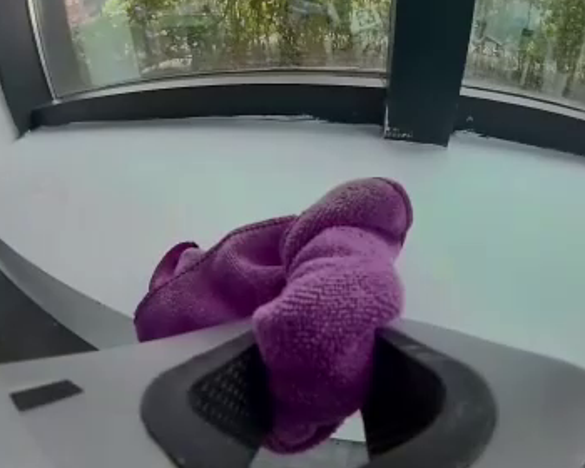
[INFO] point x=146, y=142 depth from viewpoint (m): 0.335
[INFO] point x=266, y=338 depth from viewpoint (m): 0.084
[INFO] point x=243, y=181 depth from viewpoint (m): 0.246
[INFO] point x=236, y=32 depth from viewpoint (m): 0.338
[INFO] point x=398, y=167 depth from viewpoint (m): 0.228
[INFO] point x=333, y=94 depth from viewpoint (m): 0.284
